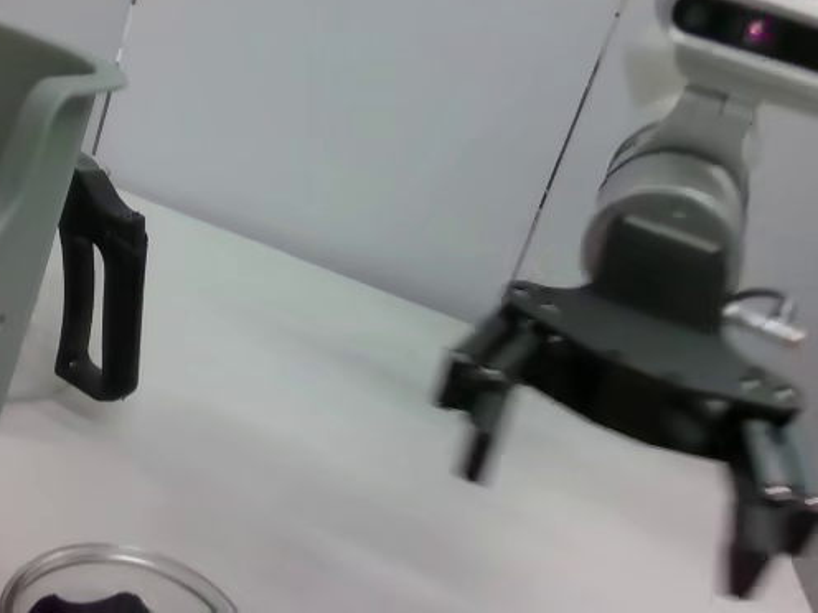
Query: What would the black handle @ <98, 218> measure tip to tip? A rough figure will do. Tell me briefly.
Result: The estimate for the length of the black handle @ <98, 218> is 11 centimeters.
